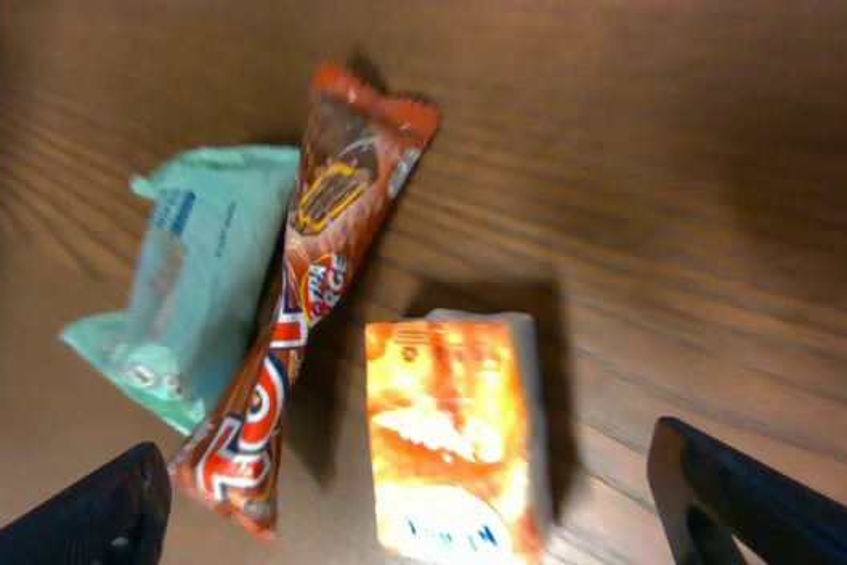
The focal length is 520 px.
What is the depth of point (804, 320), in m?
0.135
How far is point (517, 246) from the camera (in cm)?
17.3
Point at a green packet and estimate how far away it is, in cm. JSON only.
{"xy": [167, 345], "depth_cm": 19.4}
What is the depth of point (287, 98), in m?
0.220
